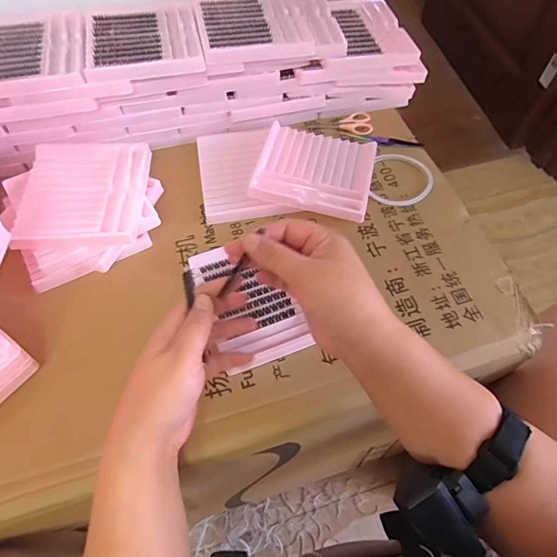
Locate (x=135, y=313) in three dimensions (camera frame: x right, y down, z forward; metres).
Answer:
(-0.155, 0.038, 0.459)

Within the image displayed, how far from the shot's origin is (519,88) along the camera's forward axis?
4.672 ft

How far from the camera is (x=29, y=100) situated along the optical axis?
474 mm

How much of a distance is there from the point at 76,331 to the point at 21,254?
0.399ft

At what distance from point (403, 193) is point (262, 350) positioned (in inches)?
10.78

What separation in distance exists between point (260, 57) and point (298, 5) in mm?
106

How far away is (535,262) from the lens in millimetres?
1144

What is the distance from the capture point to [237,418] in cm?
39.4

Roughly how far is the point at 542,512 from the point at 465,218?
32.6 centimetres

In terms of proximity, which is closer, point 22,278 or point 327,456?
point 22,278

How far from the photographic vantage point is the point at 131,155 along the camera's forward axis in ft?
1.656

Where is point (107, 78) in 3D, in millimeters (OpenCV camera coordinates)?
(-194, -227, 482)

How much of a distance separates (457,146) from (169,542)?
1.407 m

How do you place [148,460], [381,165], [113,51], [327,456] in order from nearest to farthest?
[148,460] < [113,51] < [381,165] < [327,456]

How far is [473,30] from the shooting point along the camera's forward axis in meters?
1.488

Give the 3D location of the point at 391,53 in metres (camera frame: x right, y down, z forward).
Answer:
(0.150, -0.300, 0.565)

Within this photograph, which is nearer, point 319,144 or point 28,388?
point 28,388

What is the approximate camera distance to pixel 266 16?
1.794 ft

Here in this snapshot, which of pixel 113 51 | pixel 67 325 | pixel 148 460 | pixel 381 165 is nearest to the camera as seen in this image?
pixel 148 460

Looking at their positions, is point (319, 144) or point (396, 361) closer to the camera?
point (396, 361)

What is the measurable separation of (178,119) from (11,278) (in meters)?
0.283

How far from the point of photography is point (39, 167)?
497 millimetres

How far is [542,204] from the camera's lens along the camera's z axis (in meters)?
1.281
